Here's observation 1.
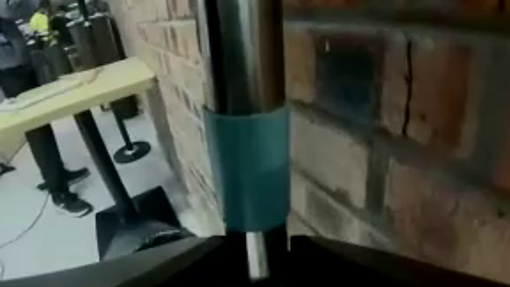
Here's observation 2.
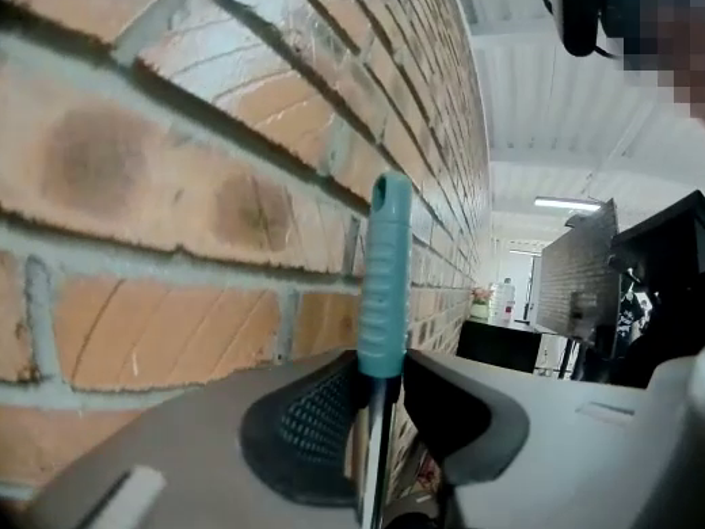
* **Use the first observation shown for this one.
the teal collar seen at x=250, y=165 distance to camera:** 8.6 cm
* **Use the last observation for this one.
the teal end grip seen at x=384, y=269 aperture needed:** 2.2 cm
